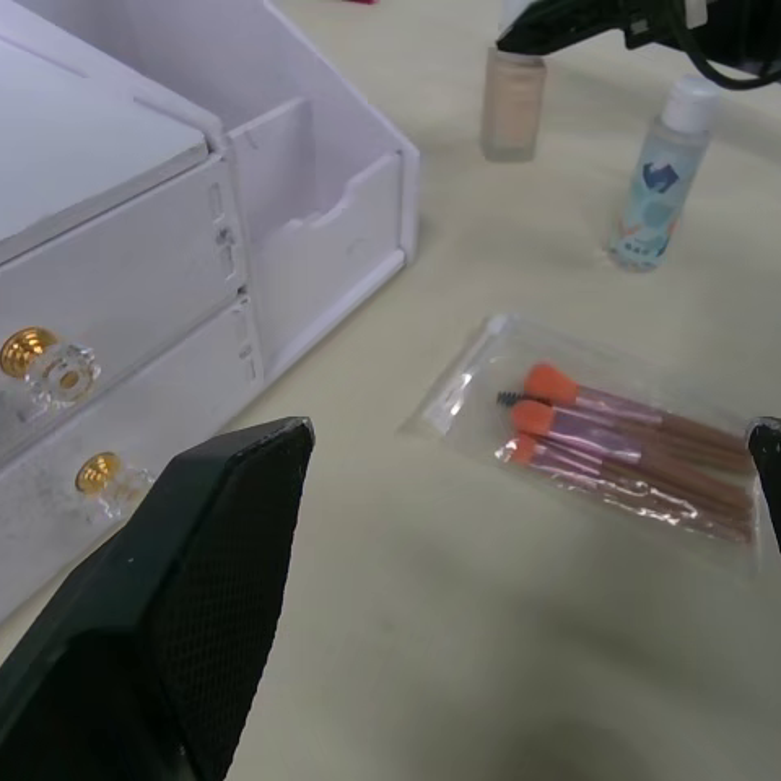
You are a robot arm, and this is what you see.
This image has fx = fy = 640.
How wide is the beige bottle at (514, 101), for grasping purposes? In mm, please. 38
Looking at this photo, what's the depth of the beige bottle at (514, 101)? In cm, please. 40.2
